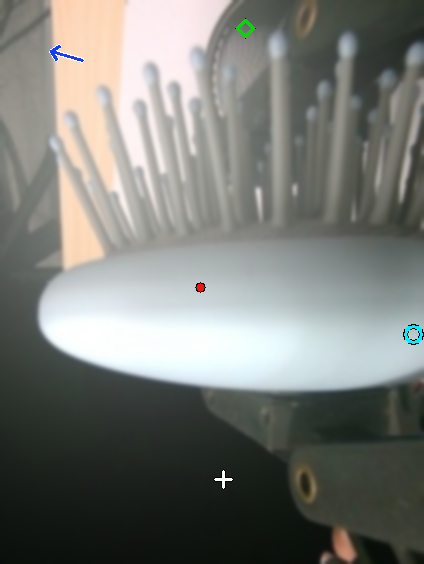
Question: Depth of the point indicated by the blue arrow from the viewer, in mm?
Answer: 1262 millimeters

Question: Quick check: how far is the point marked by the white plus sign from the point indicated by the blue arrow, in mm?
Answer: 1296 millimeters

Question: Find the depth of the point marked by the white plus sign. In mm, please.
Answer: 1082 millimeters

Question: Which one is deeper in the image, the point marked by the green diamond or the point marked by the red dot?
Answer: the point marked by the green diamond

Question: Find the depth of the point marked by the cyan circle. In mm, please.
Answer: 61 millimeters

